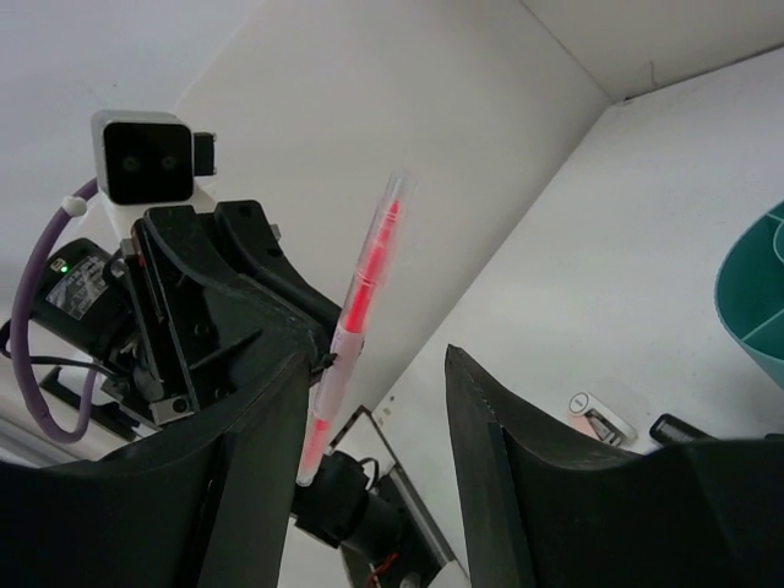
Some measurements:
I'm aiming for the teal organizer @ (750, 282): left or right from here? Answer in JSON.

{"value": "right"}

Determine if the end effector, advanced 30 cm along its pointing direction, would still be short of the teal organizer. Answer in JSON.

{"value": false}

